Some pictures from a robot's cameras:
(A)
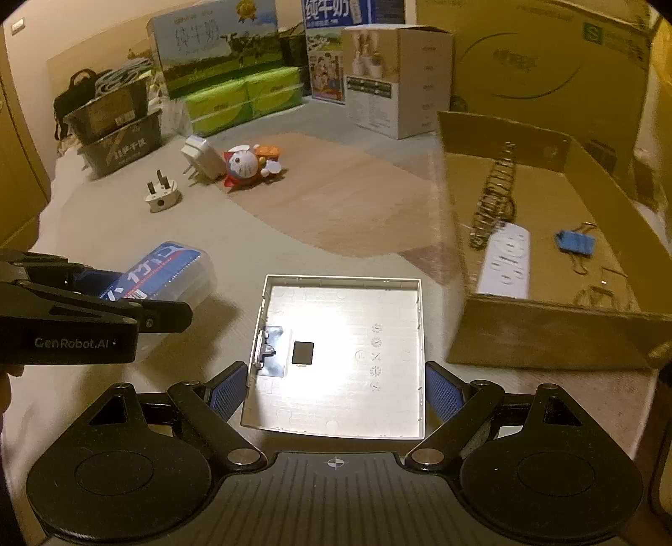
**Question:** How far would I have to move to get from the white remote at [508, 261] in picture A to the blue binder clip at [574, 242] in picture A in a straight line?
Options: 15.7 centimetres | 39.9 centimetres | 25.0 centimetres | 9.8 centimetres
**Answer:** 9.8 centimetres

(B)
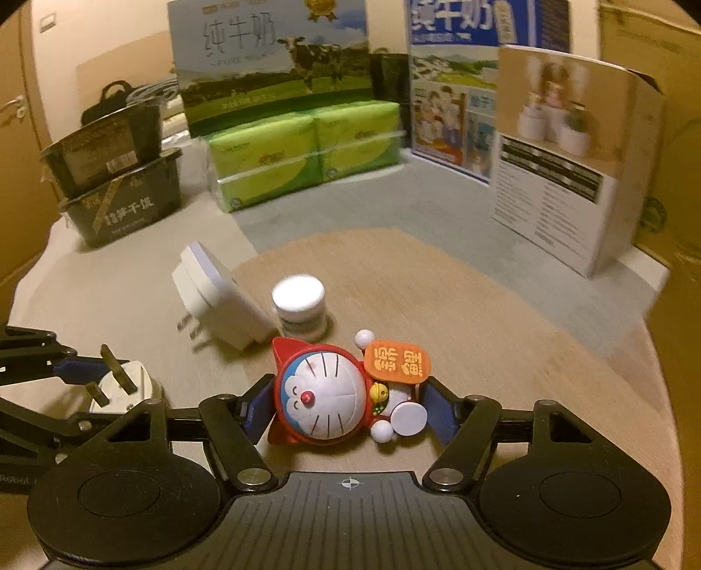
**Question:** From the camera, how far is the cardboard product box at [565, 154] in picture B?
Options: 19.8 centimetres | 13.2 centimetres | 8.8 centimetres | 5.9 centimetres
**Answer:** 19.8 centimetres

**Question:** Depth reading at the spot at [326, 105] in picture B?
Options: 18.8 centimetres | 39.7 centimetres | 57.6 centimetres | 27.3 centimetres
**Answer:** 39.7 centimetres

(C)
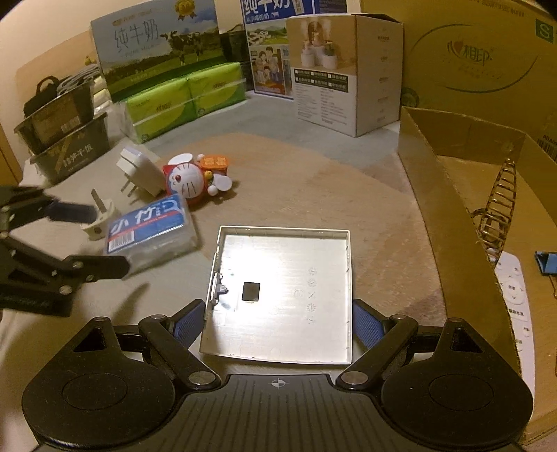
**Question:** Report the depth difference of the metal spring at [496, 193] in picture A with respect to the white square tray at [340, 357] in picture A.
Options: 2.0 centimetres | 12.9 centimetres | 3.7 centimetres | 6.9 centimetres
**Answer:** 12.9 centimetres

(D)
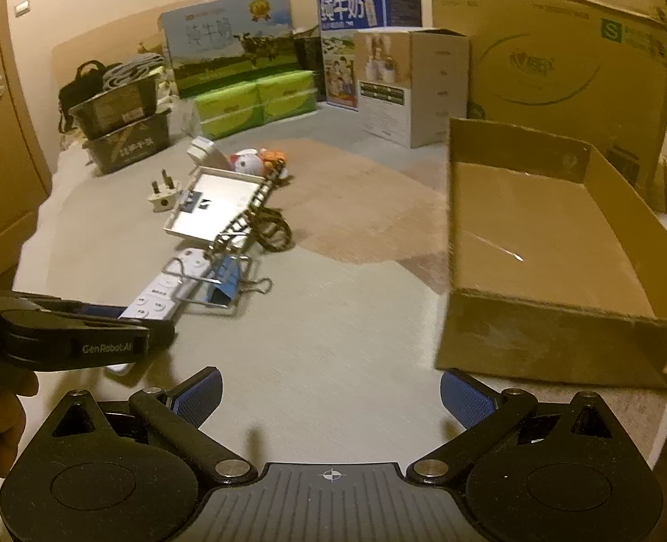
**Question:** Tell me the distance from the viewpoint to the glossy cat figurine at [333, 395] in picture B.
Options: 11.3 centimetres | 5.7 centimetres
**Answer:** 11.3 centimetres

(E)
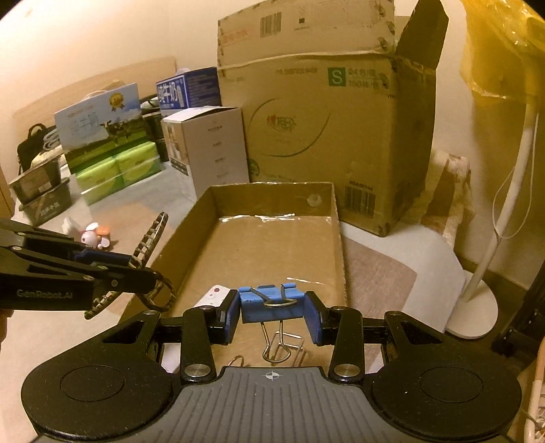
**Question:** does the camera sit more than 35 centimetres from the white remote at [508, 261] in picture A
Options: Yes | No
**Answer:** No

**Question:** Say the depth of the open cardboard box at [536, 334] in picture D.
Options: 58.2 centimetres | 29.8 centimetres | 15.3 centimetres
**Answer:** 15.3 centimetres

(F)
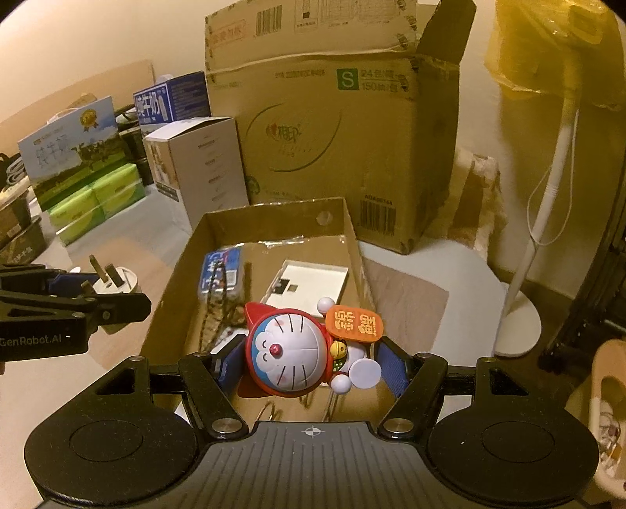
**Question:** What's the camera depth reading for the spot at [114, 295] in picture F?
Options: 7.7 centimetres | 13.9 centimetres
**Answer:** 13.9 centimetres

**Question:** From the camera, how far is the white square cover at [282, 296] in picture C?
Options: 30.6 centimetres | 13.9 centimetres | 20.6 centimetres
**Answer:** 13.9 centimetres

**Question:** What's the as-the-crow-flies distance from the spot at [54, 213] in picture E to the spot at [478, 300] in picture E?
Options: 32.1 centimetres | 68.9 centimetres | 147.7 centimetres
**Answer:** 147.7 centimetres

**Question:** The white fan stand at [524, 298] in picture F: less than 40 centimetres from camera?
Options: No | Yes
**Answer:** No

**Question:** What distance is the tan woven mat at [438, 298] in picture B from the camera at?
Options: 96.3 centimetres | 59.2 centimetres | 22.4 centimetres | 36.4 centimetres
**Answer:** 22.4 centimetres

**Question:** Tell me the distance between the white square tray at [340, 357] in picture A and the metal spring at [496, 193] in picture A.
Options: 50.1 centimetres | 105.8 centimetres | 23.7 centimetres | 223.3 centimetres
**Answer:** 23.7 centimetres

